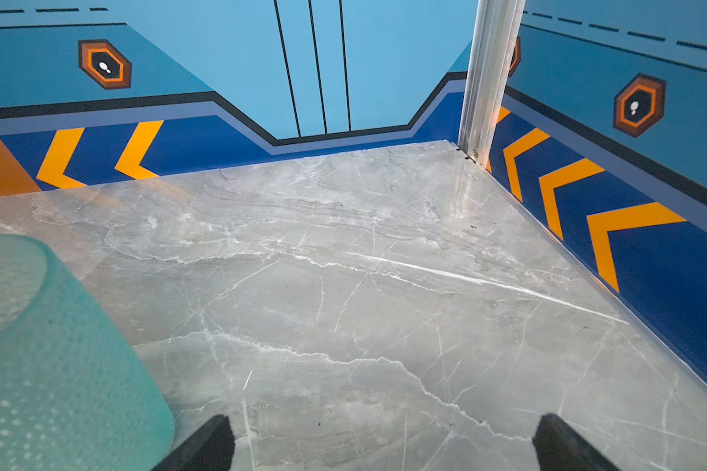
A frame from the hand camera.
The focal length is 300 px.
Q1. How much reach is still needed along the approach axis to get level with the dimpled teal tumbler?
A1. 12mm

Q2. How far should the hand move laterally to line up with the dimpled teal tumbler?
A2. 113mm left

